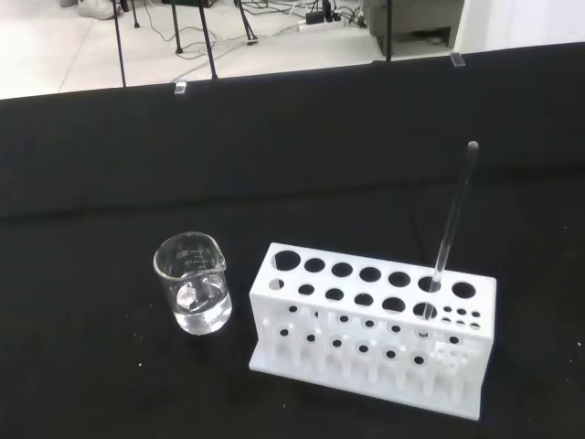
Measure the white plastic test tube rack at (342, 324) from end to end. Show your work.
Actual span ≈ 22.6 cm
Edges: (252, 305), (490, 350)
Span in pixels = √((490 - 252)² + (350 - 305)²) = 242 px
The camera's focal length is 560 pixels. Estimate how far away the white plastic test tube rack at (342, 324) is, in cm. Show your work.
Depth = focal length × actual span / span in pixels = 560 × 22.6 / 242 = 52.3 cm
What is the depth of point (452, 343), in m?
0.515
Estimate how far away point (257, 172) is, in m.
0.821
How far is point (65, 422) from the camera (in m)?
0.559
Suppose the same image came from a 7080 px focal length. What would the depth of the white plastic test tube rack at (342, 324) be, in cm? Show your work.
Depth = focal length × actual span / span in pixels = 7080 × 22.6 / 242 = 661.2 cm
